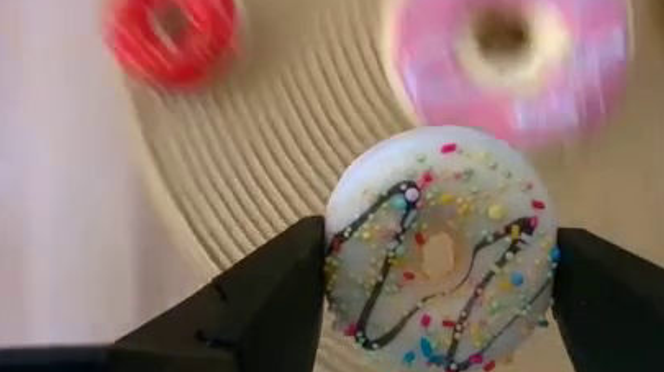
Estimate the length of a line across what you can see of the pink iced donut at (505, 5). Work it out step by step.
Actual span ≈ 7.5 cm
Edges: (384, 25), (628, 25)
Apparent span = 628 − 384 = 244 px
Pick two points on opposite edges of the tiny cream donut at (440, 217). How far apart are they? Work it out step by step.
Actual span ≈ 4.2 cm
Edges: (327, 255), (558, 255)
Apparent span = 558 − 327 = 231 px
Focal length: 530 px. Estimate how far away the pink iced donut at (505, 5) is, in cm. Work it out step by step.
Distance = focal length × actual span ÷ apparent span = 530 × 7.5 ÷ 244 = 16.3 cm
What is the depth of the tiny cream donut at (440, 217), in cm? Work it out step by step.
Distance = focal length × actual span ÷ apparent span = 530 × 4.2 ÷ 231 = 9.6 cm
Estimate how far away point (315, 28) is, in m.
0.198
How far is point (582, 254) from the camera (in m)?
0.089
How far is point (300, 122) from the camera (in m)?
0.197
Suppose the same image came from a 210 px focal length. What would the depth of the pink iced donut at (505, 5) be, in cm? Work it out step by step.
Distance = focal length × actual span ÷ apparent span = 210 × 7.5 ÷ 244 = 6.5 cm
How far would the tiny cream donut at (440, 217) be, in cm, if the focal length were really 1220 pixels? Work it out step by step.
Distance = focal length × actual span ÷ apparent span = 1220 × 4.2 ÷ 231 = 22.2 cm
